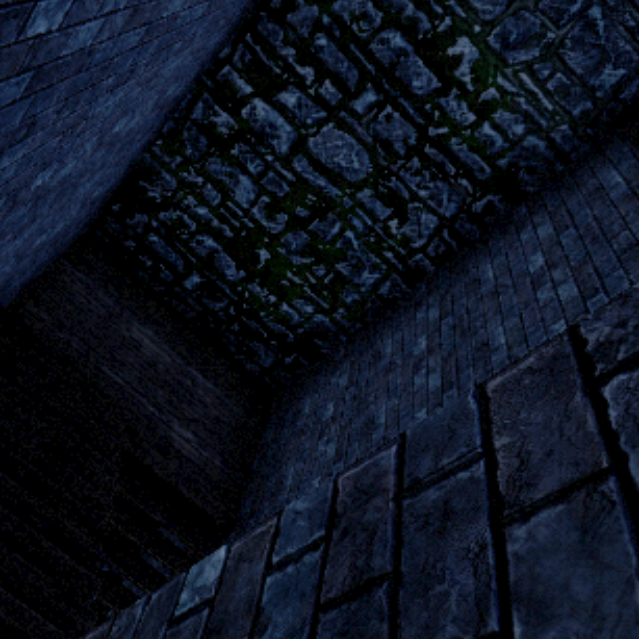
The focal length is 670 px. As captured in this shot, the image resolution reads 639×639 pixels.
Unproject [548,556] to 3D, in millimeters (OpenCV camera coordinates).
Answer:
(290, 314, 916)

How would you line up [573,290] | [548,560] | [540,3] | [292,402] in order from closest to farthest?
[548,560] < [573,290] < [540,3] < [292,402]

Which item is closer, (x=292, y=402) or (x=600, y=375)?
(x=600, y=375)

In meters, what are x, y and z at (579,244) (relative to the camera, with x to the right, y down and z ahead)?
(2.43, -0.68, 7.19)

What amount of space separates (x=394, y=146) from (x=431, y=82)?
0.82m

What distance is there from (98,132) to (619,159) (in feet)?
18.2

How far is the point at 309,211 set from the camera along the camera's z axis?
942cm

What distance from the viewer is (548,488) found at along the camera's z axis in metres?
1.01

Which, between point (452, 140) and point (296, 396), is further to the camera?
point (296, 396)

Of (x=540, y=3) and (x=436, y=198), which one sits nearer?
(x=540, y=3)

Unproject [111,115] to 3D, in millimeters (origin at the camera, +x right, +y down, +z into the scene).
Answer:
(-1632, -1570, 5116)

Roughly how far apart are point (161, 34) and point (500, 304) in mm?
4447

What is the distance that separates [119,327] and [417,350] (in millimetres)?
4064

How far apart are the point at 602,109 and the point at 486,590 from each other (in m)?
8.54

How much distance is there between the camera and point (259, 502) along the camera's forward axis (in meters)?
8.33

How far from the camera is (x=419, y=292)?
9.48m

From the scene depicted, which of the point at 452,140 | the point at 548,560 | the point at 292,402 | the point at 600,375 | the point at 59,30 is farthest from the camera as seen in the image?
the point at 292,402

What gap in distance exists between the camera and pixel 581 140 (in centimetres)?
872

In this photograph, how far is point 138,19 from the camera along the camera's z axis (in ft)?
12.6

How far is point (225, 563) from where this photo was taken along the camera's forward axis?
160 centimetres

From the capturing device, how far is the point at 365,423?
7.76m

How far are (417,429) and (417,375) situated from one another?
20.8ft

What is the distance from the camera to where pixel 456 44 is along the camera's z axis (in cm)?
834
